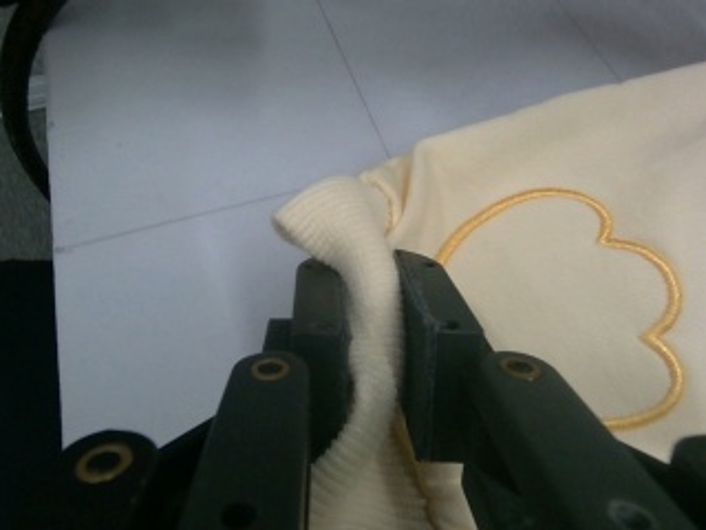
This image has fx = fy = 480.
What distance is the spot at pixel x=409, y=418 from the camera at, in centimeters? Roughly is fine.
~9cm
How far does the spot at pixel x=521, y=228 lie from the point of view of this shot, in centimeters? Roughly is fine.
~14cm
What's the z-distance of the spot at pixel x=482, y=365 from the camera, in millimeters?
~73mm
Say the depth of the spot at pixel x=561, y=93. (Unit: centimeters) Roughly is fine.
~18cm
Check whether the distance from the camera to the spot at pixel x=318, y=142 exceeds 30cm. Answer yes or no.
No
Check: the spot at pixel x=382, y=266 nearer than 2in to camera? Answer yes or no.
No
